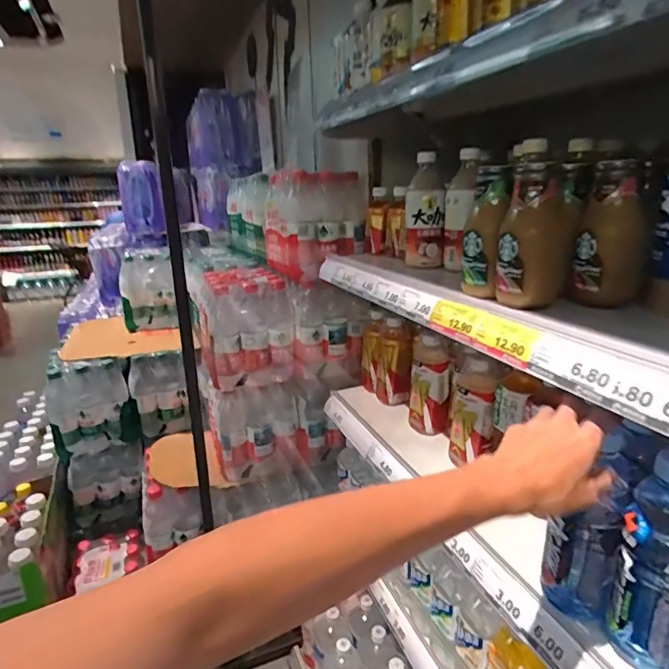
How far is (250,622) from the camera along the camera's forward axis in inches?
9.97

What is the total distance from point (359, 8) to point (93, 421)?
1.15 m

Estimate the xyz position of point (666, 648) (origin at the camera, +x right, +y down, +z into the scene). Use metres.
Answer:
(0.295, 0.278, 0.419)

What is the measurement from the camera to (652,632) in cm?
42.0

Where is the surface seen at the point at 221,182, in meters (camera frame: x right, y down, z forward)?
(-0.416, -0.557, 1.735)

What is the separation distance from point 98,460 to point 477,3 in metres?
1.37

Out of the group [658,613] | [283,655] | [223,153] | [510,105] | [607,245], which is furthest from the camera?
[223,153]

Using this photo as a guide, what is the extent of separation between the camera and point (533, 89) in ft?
2.37

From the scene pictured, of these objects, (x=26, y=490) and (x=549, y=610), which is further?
(x=26, y=490)

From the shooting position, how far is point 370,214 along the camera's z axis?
98.5 cm

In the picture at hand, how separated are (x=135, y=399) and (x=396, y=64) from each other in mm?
1085

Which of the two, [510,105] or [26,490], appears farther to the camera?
[26,490]

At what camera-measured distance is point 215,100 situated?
1697mm

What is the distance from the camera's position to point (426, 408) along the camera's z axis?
2.823 feet

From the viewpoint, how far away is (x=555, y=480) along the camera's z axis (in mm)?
368

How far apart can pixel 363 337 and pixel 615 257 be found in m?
0.62

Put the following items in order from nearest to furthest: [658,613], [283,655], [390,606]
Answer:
[658,613] < [390,606] < [283,655]

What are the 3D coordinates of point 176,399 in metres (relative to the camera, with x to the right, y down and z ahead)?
(-0.457, 0.187, 1.367)

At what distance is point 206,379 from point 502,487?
3.565 feet

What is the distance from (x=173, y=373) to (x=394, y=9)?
1045mm

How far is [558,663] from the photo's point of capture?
47.4 cm

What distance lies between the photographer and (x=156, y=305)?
159.5cm

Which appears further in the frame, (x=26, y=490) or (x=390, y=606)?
(x=26, y=490)
